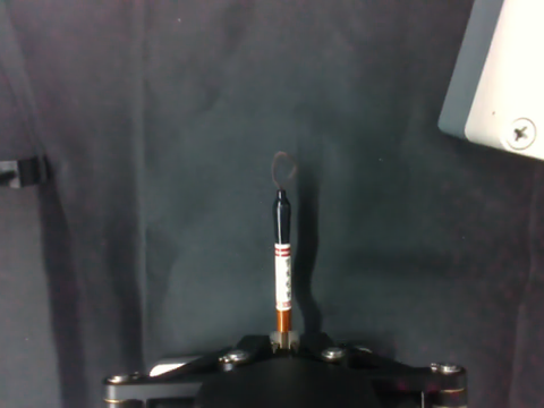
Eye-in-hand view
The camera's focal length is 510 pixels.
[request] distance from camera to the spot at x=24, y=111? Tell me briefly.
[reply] About 0.272 m.
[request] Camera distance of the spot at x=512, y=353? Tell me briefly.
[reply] 0.295 m, roughly.
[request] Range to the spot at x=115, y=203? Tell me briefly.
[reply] Maybe 0.281 m.
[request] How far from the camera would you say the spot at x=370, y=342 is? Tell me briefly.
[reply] Roughly 0.295 m.
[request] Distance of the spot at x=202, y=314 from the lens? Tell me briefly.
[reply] Maybe 0.294 m.
